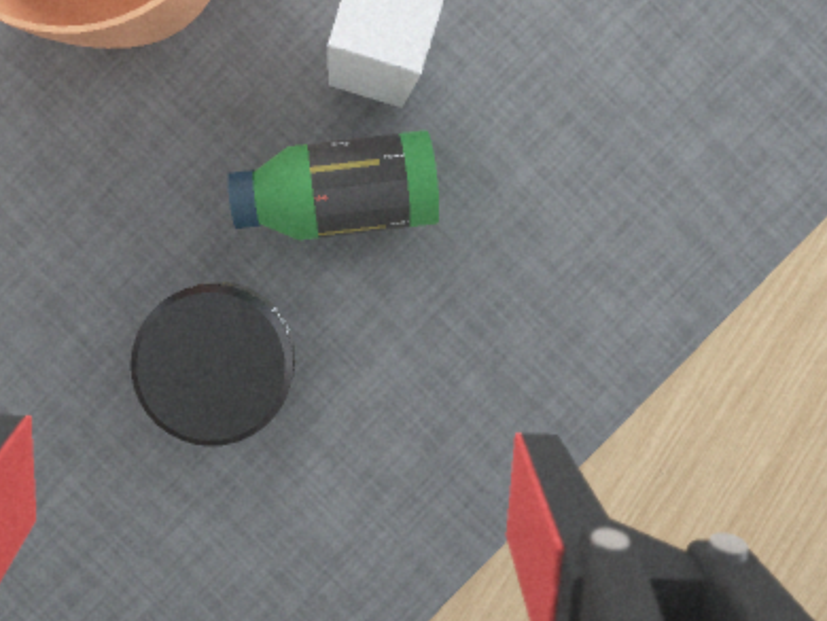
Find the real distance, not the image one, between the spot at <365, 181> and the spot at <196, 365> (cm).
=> 13.0 cm
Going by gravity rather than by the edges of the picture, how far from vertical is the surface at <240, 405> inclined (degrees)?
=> 90 degrees
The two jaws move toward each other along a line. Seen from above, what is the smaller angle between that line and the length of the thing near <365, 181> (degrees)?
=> 9 degrees
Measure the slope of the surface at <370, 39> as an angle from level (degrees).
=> 0 degrees
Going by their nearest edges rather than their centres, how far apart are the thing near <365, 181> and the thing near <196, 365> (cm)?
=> 3.0 cm
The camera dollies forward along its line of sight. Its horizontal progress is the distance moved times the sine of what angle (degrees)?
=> 7 degrees
